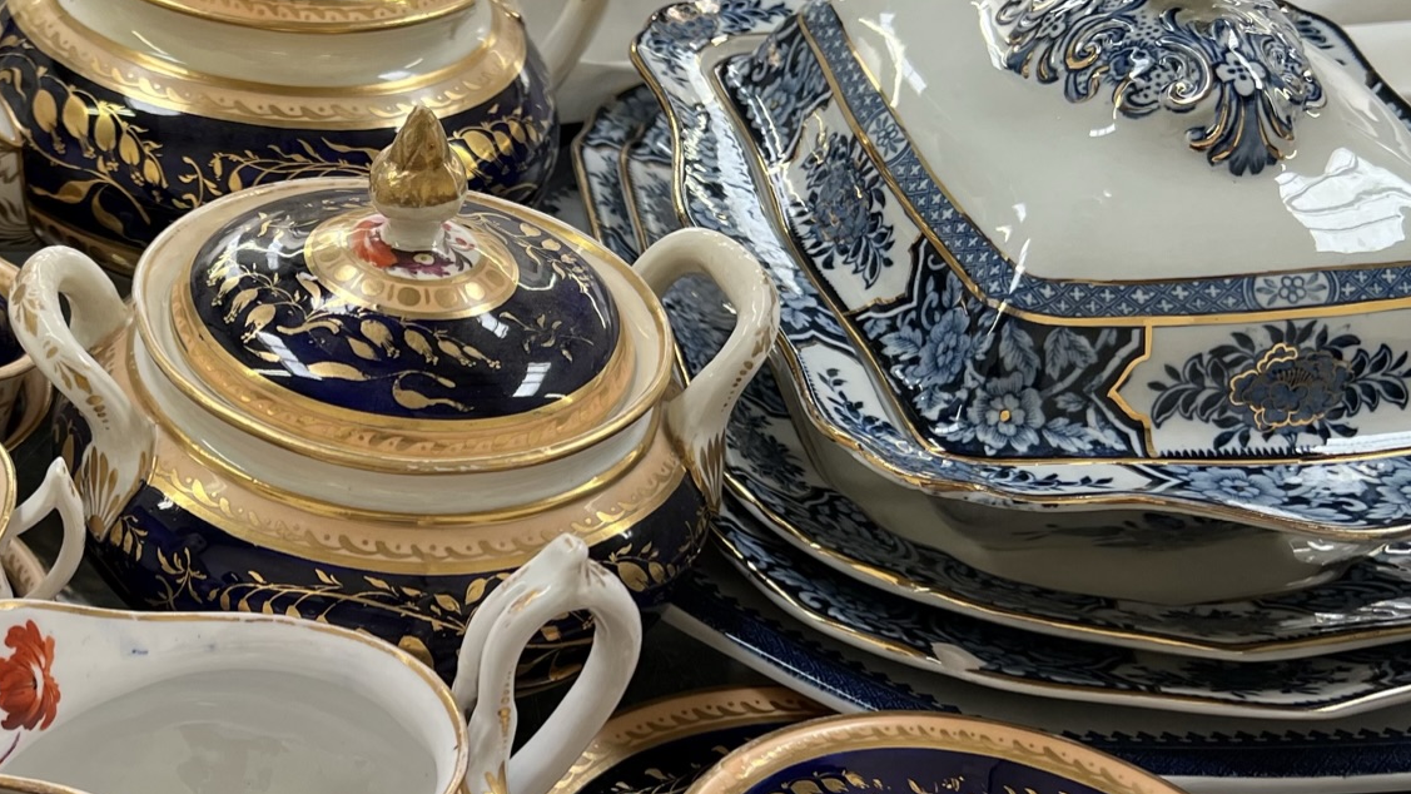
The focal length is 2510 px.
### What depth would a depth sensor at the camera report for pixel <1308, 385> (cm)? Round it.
60 centimetres

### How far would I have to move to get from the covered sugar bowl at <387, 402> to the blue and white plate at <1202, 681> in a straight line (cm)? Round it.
21 centimetres

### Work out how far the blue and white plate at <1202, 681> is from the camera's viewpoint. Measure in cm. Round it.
60 centimetres

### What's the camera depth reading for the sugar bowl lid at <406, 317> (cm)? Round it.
55 centimetres

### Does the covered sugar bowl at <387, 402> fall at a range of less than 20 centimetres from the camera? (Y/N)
N

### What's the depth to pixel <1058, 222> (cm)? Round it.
60 centimetres

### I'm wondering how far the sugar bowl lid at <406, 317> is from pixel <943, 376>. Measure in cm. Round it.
14 centimetres

